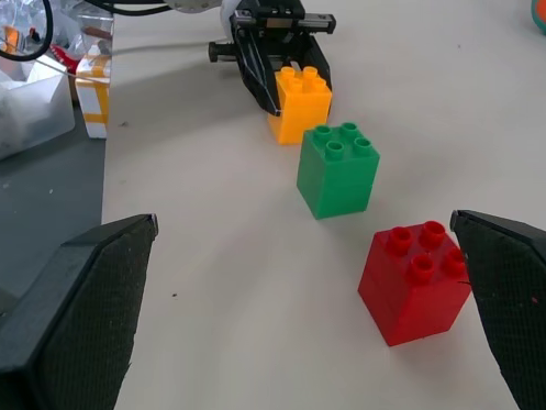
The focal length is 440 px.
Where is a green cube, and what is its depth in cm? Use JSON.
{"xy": [338, 165], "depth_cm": 21.9}
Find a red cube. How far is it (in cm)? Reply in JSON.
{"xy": [414, 286], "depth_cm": 15.8}
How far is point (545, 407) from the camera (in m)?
0.070
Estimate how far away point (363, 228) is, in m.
0.236
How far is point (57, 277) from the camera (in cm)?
6.8
